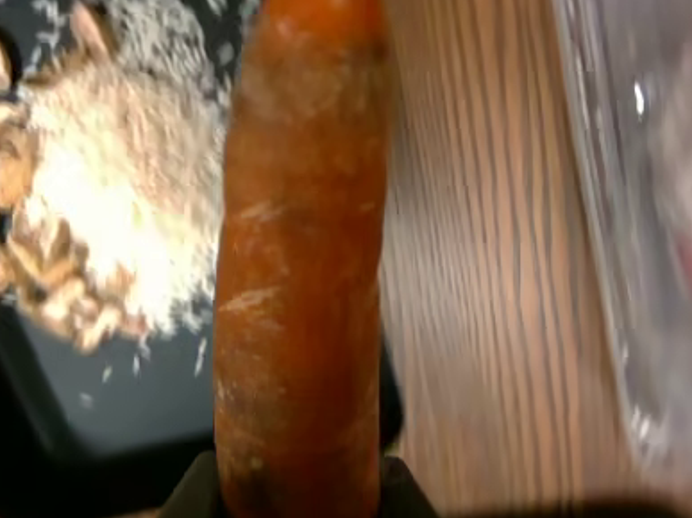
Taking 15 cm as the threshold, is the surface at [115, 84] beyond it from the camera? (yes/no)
Yes.
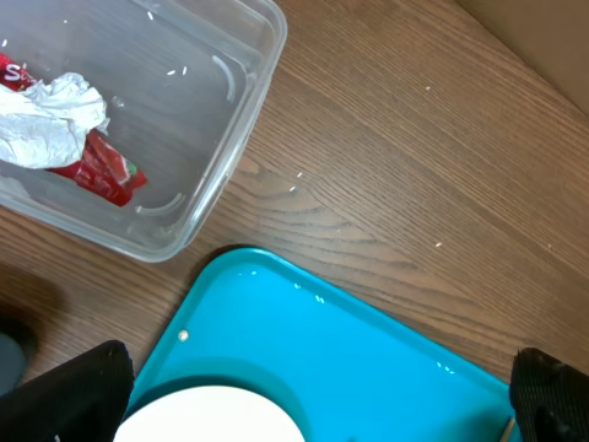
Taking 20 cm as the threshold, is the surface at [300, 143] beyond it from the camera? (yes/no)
Yes.
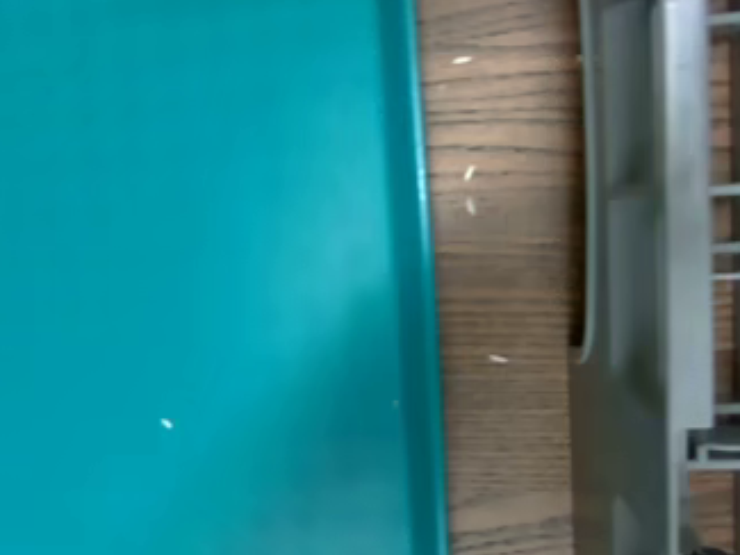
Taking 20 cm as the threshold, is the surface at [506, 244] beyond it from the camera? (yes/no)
Yes.
